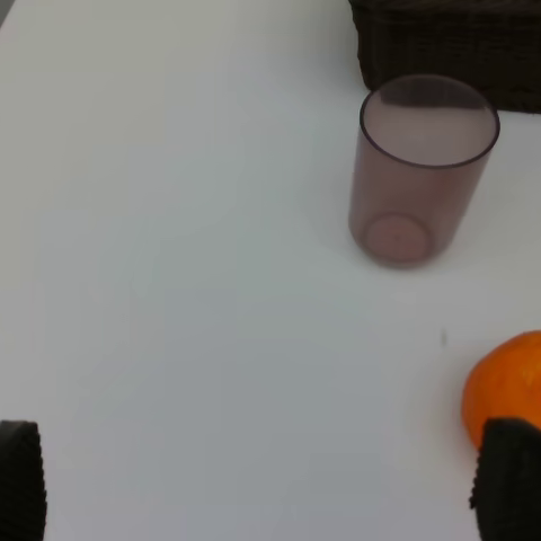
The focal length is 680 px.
Q: How much more forward travel do the fingers need to be level with the orange located at (533, 388)?
(A) 169 millimetres (B) 92 millimetres
A: (A)
Q: sideways move needed to align with the orange located at (533, 388)?
(A) right 131 millimetres (B) left 131 millimetres
A: (A)
Q: Can you tell me the distance from the gripper's fingers to the cup located at (423, 169)?
(A) 153 millimetres (B) 243 millimetres (C) 96 millimetres (D) 385 millimetres
A: (B)
